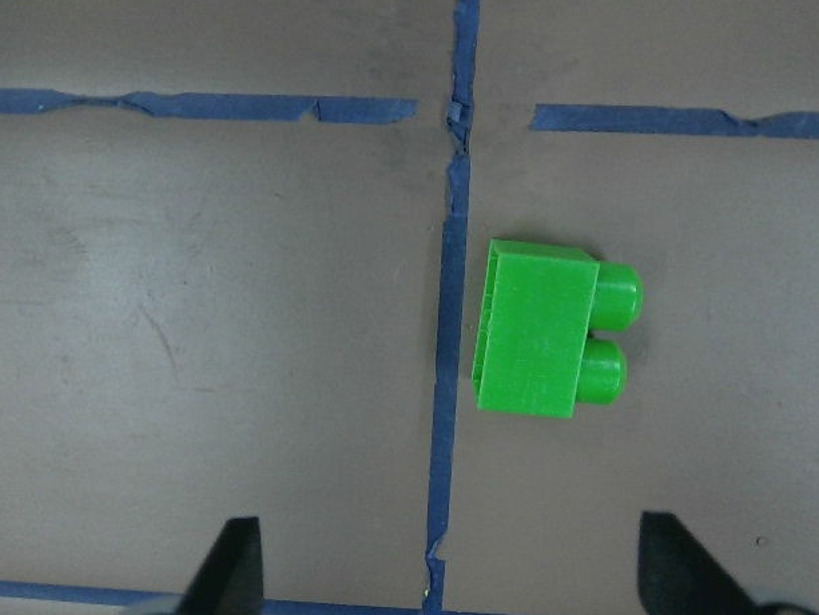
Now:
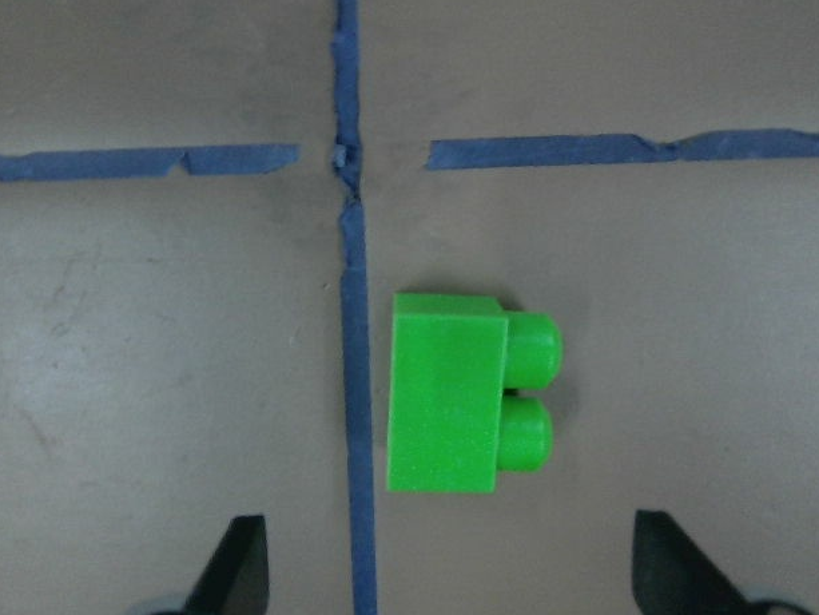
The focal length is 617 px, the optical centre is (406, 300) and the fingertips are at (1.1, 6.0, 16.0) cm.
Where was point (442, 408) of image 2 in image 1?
[534, 340]
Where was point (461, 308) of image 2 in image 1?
[555, 254]
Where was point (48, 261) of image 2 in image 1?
[188, 190]
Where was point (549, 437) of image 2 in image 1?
[624, 375]
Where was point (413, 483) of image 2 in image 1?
[501, 404]
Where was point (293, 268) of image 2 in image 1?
[403, 210]
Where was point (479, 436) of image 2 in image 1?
[564, 368]
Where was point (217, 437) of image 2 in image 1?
[320, 357]
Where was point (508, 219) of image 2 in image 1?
[599, 179]
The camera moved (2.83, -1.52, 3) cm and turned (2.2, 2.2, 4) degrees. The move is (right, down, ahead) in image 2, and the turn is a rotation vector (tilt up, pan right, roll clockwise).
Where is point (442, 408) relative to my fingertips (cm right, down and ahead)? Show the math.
In image 1: (534, 340)
Lens distortion: small
With the camera's turn undone = (534, 340) rotated by (-2.2, -2.2, -4) degrees = (513, 355)
Parallax in x = 513 - 442 = 71 px
Pixels from centre = 513 - 406 = 107 px
Depth = (focal length * move right - pixels from centre * move ahead) / parallax = (617 * 2.83 - 107 * 3) / 71 = (1746.11 - 321) / 71 = 1425.11 / 71 = 20.1 cm
Right of the camera = (x - centre x) * depth / focal length = (442 - 406) * 20.1 / 617 = 1.2 cm
Down from the camera = (y - centre y) * depth / focal length = (408 - 300) * 20.1 / 617 = 3.5 cm
Offset = (right, down, depth) - fingertips = (1.2, 3.5, 20.1) - (1.1, 6.0, 16.0) = (0.1, -2.5, 4.1) cm
Would closing now pinch that exact spot? no
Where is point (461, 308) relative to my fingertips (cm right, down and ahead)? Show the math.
In image 1: (555, 254)
Lens distortion: small
With the camera's turn undone = (555, 254) rotated by (-2.2, -2.2, -4) degrees = (527, 269)
Parallax in x = 527 - 461 = 66 px
Pixels from centre = 527 - 406 = 121 px
Depth = (focal length * move right - pixels from centre * move ahead) / parallax = (617 * 2.83 - 121 * 3) / 66 = (1746.11 - 363) / 66 = 1383.11 / 66 = 21.0 cm
Right of the camera = (x - centre x) * depth / focal length = (461 - 406) * 21.0 / 617 = 1.9 cm
Down from the camera = (y - centre y) * depth / focal length = (308 - 300) * 21.0 / 617 = 0.3 cm
Offset = (right, down, depth) - fingertips = (1.9, 0.3, 21.0) - (1.1, 6.0, 16.0) = (0.8, -5.7, 5.0) cm
Would closing now pinch that exact spot? no
